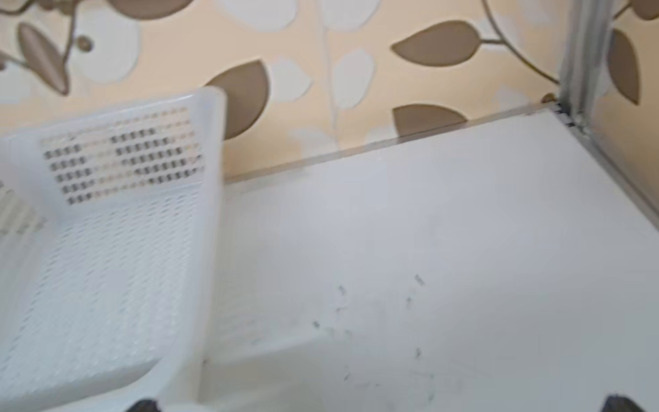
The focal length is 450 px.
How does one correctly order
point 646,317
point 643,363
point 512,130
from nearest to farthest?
point 643,363
point 646,317
point 512,130

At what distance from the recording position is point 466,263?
410mm

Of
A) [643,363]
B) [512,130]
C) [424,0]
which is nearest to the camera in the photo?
[643,363]

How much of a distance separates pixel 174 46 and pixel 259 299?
0.268 m

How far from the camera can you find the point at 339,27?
495 millimetres

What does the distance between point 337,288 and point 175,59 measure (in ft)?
0.959

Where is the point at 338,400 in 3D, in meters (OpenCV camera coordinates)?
(0.010, 0.134, 0.352)

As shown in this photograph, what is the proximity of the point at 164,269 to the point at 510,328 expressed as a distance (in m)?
0.331

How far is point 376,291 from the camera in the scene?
41.1 centimetres

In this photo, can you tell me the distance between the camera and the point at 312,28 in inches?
19.46

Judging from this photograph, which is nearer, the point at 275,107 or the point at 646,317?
the point at 646,317

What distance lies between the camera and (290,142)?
579mm

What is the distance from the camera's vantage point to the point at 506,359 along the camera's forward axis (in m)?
0.342

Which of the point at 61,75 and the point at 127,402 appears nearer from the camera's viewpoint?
the point at 127,402

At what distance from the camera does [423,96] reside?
55.5 cm

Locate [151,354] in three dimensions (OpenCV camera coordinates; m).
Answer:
(-0.146, 0.114, 0.413)

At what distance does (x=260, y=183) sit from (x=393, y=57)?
8.32 inches

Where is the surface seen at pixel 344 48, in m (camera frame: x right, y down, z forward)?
(0.019, -0.171, 0.511)

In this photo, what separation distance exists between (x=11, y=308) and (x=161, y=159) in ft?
0.630

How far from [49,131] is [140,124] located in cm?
9.4

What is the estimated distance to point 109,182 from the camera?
0.566 meters

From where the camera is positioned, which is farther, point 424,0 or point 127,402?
point 424,0

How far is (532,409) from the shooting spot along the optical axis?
0.315 metres
